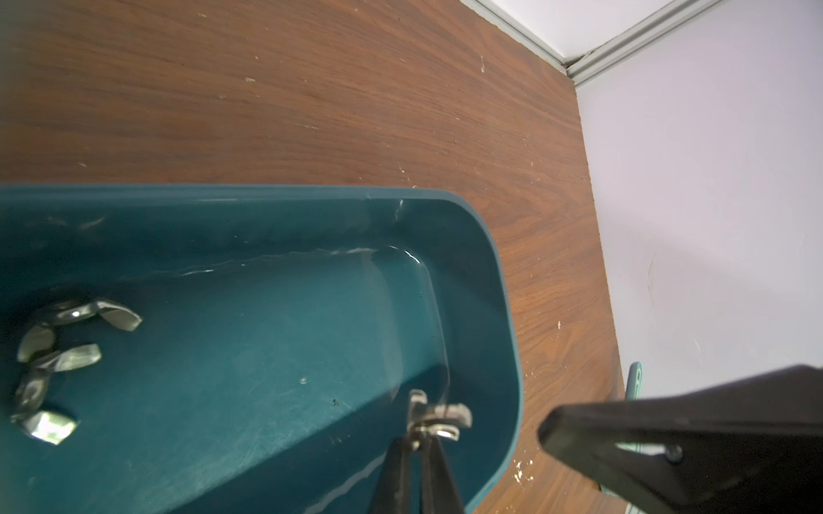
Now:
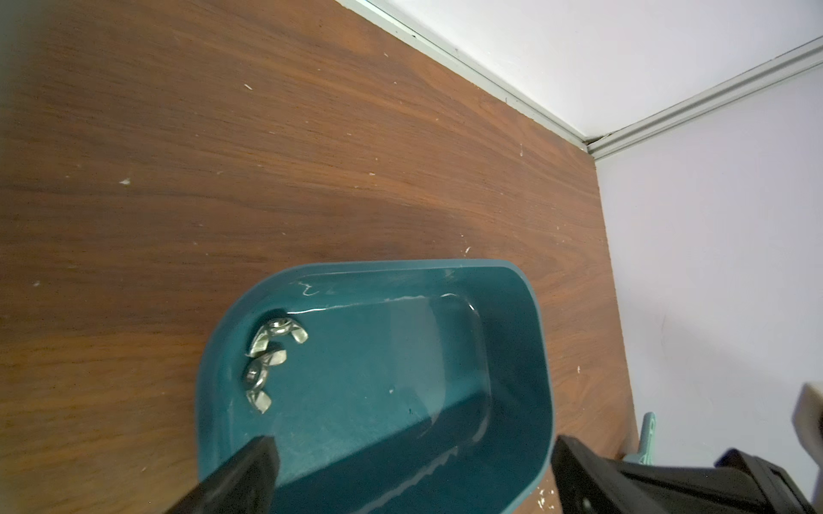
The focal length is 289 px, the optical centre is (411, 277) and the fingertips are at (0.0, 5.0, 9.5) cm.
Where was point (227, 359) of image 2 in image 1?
out of view
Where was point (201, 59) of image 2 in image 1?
out of view
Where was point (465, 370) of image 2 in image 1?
[413, 341]
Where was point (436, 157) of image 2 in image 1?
[358, 64]
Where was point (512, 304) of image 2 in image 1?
[466, 253]
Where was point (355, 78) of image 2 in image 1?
out of view
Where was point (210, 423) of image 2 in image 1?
out of view
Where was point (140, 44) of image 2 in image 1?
out of view
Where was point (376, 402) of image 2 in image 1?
[279, 398]
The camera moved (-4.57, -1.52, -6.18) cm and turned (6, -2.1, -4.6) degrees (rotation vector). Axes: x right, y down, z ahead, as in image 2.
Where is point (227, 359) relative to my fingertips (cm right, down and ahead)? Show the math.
Same point in image 1: out of view, so can't triangulate
Depth ≈ 15.7 cm
Right of the camera ≈ -10.0 cm
Down from the camera ≈ 4.1 cm
Offset = (right, down, depth) − fingertips = (-10.0, 4.1, 15.7) − (0.0, 5.0, 9.5) = (-10.0, -0.9, 6.2) cm
Between the fingers? no
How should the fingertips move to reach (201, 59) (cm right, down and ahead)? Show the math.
Same point in image 1: out of view, so can't triangulate
Depth ≈ 17.8 cm
Right of the camera ≈ -13.0 cm
Down from the camera ≈ -12.7 cm
Offset = (right, down, depth) − fingertips = (-13.0, -12.7, 17.8) − (0.0, 5.0, 9.5) = (-13.0, -17.7, 8.3) cm
Between the fingers? no
